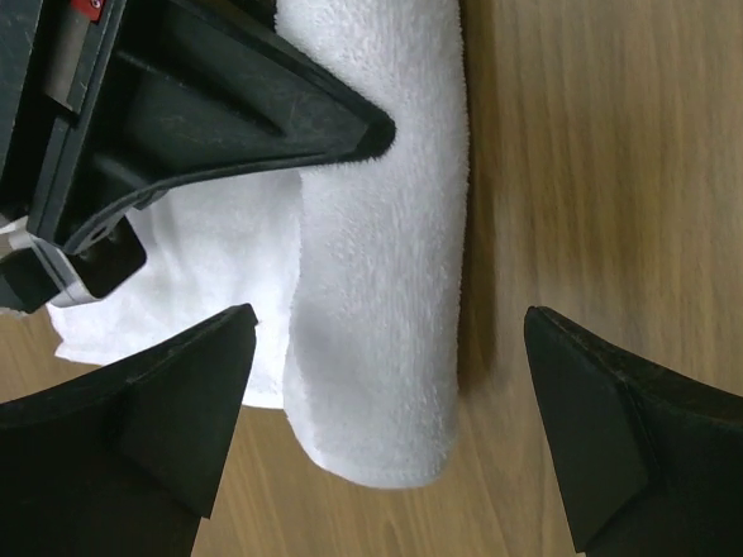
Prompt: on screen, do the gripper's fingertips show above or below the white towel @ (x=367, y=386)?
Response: Above.

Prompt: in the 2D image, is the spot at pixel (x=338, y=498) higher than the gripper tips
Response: No.

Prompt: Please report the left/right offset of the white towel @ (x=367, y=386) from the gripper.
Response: 0.8 centimetres left.

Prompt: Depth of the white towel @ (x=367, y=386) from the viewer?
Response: 17.2 centimetres.

